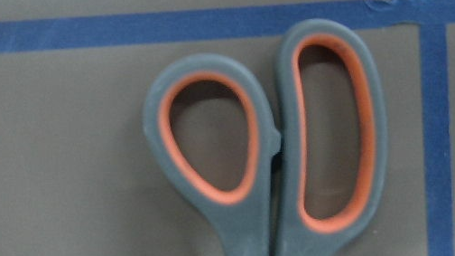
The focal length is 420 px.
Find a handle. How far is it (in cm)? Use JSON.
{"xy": [308, 240], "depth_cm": 13.9}
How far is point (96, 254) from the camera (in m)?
0.145
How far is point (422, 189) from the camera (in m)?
0.150
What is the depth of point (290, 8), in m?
0.141
